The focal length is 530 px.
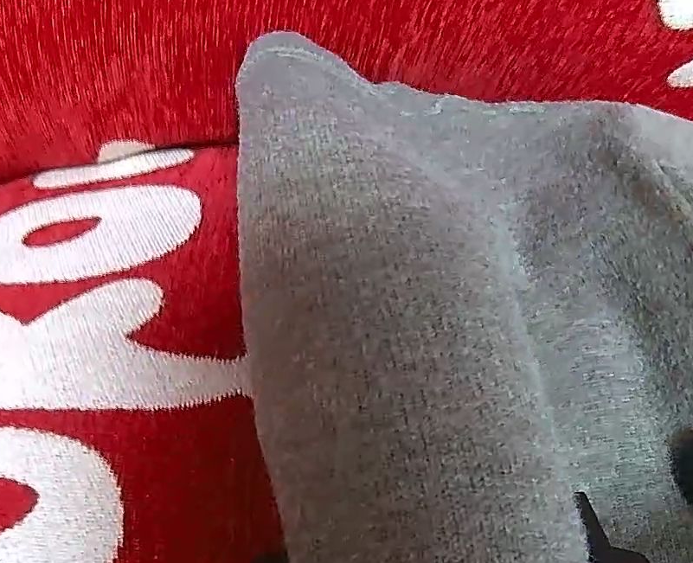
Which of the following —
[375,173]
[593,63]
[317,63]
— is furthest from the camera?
[593,63]

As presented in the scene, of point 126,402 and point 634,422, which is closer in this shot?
point 634,422

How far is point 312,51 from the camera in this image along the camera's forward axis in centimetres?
20.0

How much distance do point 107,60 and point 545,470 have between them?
23.3 cm

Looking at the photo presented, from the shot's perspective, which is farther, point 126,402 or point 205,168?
point 205,168

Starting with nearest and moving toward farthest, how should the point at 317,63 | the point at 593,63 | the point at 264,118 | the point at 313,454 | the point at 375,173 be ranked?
the point at 313,454 → the point at 375,173 → the point at 264,118 → the point at 317,63 → the point at 593,63

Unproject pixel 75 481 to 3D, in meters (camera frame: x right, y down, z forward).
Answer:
(-0.094, 0.061, 0.155)

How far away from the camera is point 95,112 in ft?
0.768

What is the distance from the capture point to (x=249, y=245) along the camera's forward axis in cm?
12.8

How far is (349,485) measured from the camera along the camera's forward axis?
86 mm

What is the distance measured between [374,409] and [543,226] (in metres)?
0.089

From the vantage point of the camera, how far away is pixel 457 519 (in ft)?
0.262

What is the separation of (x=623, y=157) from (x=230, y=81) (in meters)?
0.172

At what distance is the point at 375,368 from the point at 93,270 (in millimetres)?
171

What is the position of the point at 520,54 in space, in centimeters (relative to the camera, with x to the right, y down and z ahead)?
(7.8, -11.4, 23.5)

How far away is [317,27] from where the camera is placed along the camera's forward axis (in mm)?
215

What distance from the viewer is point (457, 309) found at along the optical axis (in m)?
0.111

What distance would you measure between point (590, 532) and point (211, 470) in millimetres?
115

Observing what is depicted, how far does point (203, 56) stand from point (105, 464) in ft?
0.555

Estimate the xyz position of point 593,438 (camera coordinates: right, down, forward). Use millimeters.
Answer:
(54, 34, 105)

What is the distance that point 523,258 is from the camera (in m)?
0.142

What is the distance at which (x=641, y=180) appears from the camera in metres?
0.148

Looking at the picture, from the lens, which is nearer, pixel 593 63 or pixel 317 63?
pixel 317 63
